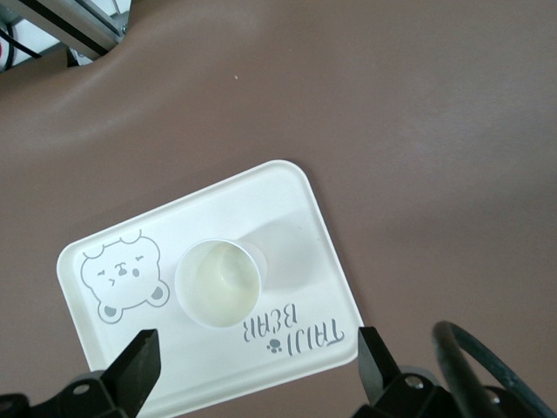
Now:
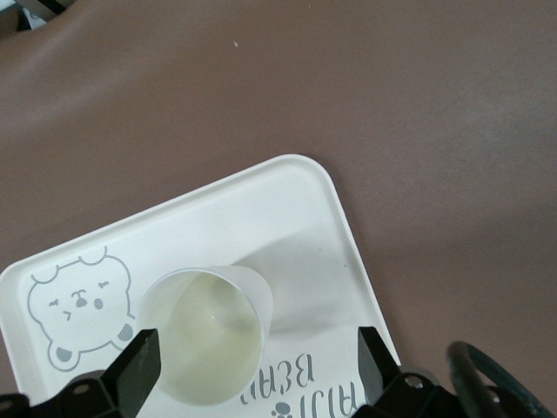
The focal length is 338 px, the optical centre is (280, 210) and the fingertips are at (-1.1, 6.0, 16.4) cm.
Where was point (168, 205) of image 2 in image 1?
[187, 198]
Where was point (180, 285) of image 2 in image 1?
[201, 253]
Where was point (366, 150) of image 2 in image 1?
[332, 156]
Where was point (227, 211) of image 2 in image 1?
[232, 201]
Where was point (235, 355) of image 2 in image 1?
[240, 301]
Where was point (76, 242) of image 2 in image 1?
[117, 227]
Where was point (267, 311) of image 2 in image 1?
[262, 273]
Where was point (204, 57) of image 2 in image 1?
[212, 87]
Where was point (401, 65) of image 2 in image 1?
[356, 94]
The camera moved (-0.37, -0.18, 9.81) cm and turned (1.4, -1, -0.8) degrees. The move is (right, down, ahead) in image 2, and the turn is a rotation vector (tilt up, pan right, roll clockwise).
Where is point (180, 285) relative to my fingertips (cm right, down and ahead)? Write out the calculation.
Match in image 1: (201, 253)
Lens distortion: small
With the camera's turn undone = (201, 253) rotated by (-1.4, 1, 0.8) degrees = (206, 260)
Parallax in x = 206 - 180 = 26 px
Pixels from centre = 206 - 280 = -74 px
Depth = (focal length * move right - pixels from centre * move ahead) / parallax = (338 * (-0.37) - (-74) * 9.81) / 26 = (-125.06 - (-725.94)) / 26 = 600.88 / 26 = 23.1 cm
Right of the camera = (x - centre x) * depth / focal length = (180 - 280) * 23.1 / 338 = -6.8 cm
Down from the camera = (y - centre y) * depth / focal length = (285 - 210) * 23.1 / 338 = 5.1 cm
Offset = (right, down, depth) - fingertips = (-6.8, 5.1, 23.1) - (-1.1, 6.0, 16.4) = (-5.7, -0.9, 6.7) cm
Between the fingers? no
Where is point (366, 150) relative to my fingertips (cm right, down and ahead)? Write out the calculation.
Match in image 1: (332, 156)
Lens distortion: small
With the camera's turn undone = (332, 156) rotated by (-1.4, 1, 0.8) degrees = (339, 165)
Parallax in x = 339 - 366 = -27 px
Pixels from centre = 339 - 280 = 59 px
Depth = (focal length * move right - pixels from centre * move ahead) / parallax = (338 * (-0.37) - 59 * 9.81) / (-27) = (-125.06 - 578.79) / (-27) = -703.85 / (-27) = 26.1 cm
Right of the camera = (x - centre x) * depth / focal length = (366 - 280) * 26.1 / 338 = 6.6 cm
Down from the camera = (y - centre y) * depth / focal length = (150 - 210) * 26.1 / 338 = -4.6 cm
Offset = (right, down, depth) - fingertips = (6.6, -4.6, 26.1) - (-1.1, 6.0, 16.4) = (7.7, -10.6, 9.7) cm
Between the fingers? no
